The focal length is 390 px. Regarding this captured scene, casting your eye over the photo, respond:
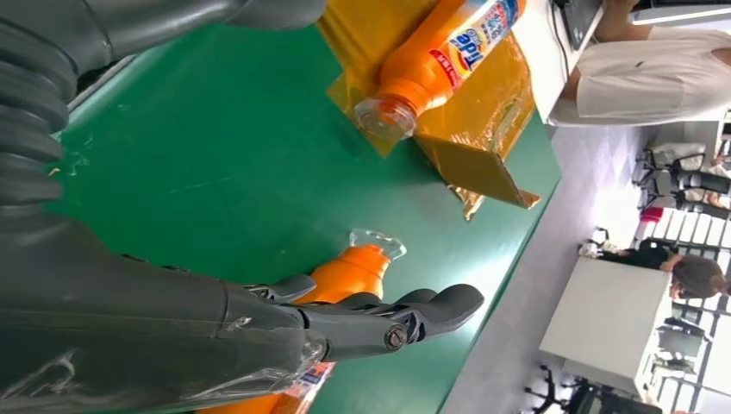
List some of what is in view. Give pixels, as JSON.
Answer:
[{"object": "labelled bottle", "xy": [441, 56]}]

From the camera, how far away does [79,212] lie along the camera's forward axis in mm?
246

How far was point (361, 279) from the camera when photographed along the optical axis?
0.35 metres
